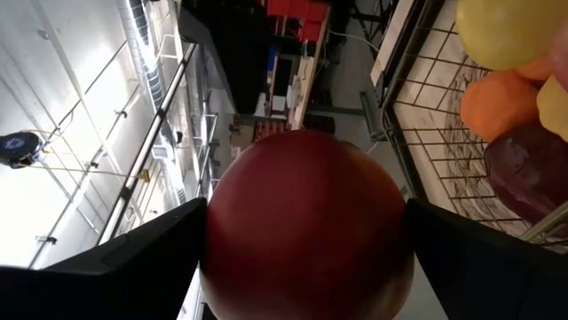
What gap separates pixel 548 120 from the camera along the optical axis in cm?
19.8

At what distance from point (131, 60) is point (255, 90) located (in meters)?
4.49

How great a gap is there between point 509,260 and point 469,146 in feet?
1.23

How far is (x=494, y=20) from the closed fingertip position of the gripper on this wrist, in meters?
0.20

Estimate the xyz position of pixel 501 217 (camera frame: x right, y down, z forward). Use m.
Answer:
(0.241, 0.061, 0.317)

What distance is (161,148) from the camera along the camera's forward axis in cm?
423.2

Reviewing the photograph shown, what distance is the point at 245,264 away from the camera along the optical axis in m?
0.08

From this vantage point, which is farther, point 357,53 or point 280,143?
point 357,53

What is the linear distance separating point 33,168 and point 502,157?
3.27 metres

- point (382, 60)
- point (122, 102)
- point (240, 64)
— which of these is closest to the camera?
point (240, 64)

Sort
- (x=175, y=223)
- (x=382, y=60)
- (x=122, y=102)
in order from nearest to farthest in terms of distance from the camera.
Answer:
(x=175, y=223)
(x=382, y=60)
(x=122, y=102)

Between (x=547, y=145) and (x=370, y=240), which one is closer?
(x=370, y=240)

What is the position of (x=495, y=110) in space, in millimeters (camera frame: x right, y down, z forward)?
(191, -47, 258)

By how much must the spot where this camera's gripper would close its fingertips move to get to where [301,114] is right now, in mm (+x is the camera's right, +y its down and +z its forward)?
(128, -452, 2471)

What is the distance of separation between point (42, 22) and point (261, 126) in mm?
2837

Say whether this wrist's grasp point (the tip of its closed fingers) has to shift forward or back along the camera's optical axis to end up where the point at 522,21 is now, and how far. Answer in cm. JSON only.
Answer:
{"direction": "forward", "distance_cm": 7.8}

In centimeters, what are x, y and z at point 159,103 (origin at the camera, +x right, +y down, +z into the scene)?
(-173.2, -80.7, 391.6)

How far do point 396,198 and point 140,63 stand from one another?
4.09m

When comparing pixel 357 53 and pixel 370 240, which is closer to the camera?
pixel 370 240

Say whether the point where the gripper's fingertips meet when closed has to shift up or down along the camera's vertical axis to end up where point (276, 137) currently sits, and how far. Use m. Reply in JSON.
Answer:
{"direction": "up", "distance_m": 0.028}

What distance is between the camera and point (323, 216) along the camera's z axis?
82 millimetres

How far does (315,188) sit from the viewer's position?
84 millimetres

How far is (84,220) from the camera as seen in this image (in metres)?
3.18

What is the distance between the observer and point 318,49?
206.8 cm

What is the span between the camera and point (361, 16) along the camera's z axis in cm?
266.7

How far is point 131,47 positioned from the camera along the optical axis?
3424mm

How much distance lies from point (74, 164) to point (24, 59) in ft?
3.58
